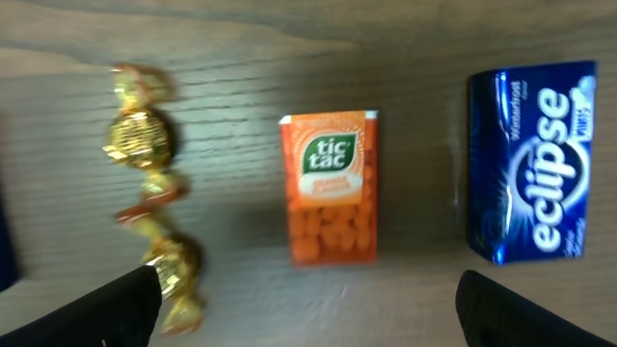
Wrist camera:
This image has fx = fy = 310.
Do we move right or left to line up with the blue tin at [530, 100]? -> Right
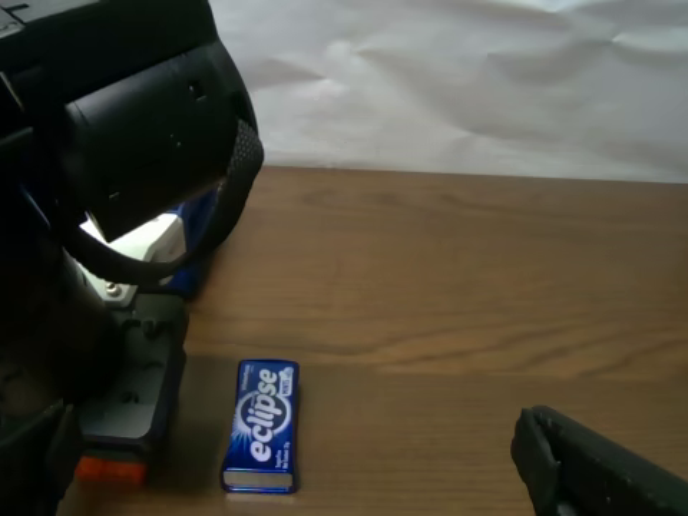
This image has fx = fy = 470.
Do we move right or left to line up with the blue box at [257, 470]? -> Left
